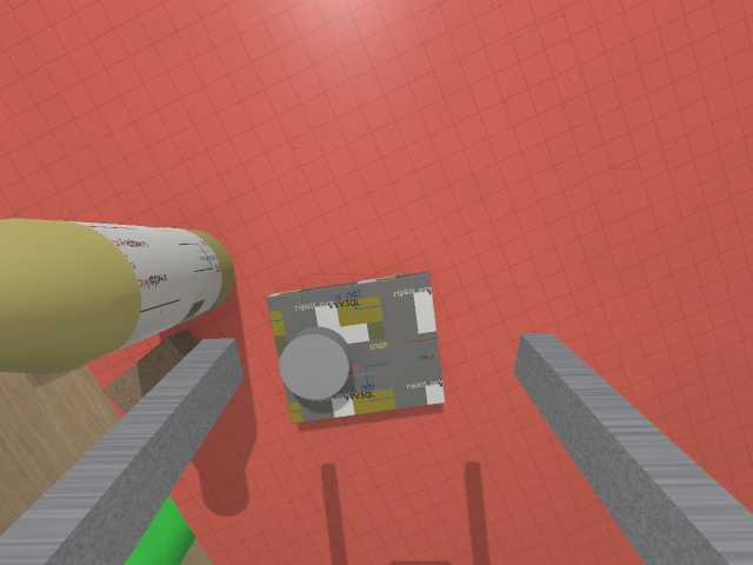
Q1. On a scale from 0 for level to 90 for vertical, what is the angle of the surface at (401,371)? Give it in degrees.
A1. 0 deg

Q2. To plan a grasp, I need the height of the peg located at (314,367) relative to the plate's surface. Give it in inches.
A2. 0.5 inches

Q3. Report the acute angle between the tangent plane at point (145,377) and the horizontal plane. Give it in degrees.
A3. 0 deg

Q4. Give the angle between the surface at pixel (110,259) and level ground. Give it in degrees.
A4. 90 deg

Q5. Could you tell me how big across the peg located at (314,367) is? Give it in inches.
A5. 1.5 inches

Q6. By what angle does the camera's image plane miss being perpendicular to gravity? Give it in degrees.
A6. 8 deg

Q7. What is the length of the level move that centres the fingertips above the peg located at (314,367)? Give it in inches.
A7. 2.0 inches

